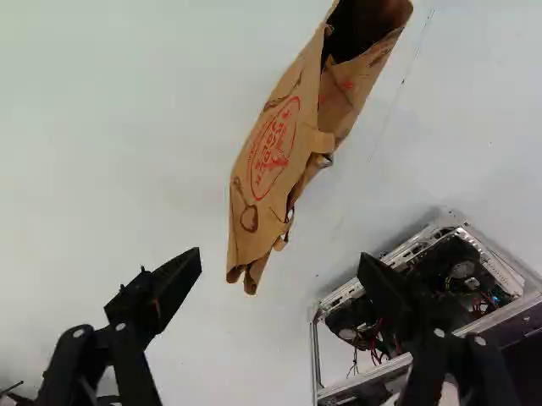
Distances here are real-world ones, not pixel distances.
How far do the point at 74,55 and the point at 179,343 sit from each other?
1214 mm

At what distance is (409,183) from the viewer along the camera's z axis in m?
0.555

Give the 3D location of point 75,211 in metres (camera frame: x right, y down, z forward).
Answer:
(-0.721, 0.000, 0.711)

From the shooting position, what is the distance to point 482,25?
0.392 metres

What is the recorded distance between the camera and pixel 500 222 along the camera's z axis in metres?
0.579

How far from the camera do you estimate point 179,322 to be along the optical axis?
3.137ft

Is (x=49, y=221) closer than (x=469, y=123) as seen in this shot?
No

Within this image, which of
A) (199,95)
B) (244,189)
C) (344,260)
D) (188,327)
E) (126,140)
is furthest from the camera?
(188,327)

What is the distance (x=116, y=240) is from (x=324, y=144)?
34.42 inches

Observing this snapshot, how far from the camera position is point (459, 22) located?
0.395 m

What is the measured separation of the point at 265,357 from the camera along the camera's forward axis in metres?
1.017

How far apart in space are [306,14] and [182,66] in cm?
30.6

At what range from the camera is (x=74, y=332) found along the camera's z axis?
0.097 metres

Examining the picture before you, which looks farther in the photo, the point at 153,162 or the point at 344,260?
the point at 344,260

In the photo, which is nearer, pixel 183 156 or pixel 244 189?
pixel 244 189

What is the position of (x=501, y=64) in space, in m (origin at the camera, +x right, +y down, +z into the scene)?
(0.488, -0.319, 0.414)

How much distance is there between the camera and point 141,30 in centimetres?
45.9

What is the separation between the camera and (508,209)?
55.7cm

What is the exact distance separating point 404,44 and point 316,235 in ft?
1.705

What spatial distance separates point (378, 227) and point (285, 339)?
2.253 ft

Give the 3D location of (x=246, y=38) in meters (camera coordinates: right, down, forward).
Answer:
(-0.069, -0.387, 0.449)

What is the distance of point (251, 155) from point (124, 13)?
443mm

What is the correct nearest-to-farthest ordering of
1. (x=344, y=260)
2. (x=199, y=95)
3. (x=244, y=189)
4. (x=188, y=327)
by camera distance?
1. (x=244, y=189)
2. (x=199, y=95)
3. (x=344, y=260)
4. (x=188, y=327)
